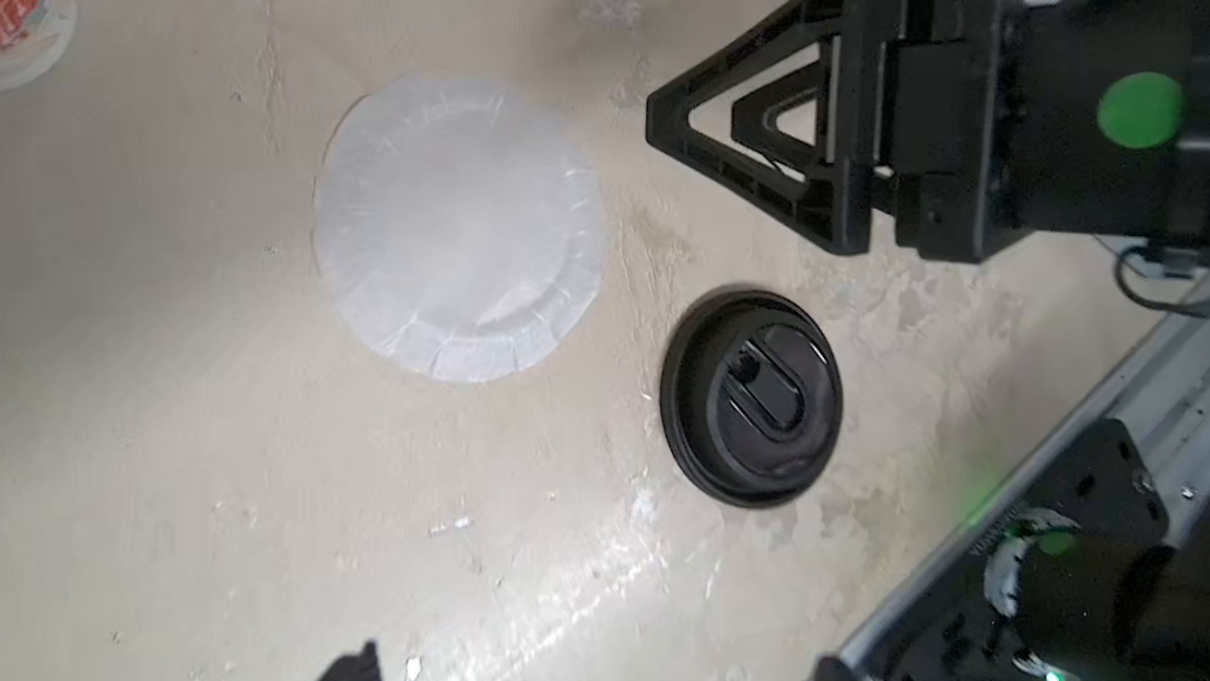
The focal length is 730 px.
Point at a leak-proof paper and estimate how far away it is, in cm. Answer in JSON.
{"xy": [457, 227], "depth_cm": 29.0}
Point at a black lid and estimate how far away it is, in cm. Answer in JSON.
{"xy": [753, 398], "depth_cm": 31.4}
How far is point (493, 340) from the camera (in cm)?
29.0
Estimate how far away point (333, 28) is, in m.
0.283
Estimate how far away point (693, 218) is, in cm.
32.7
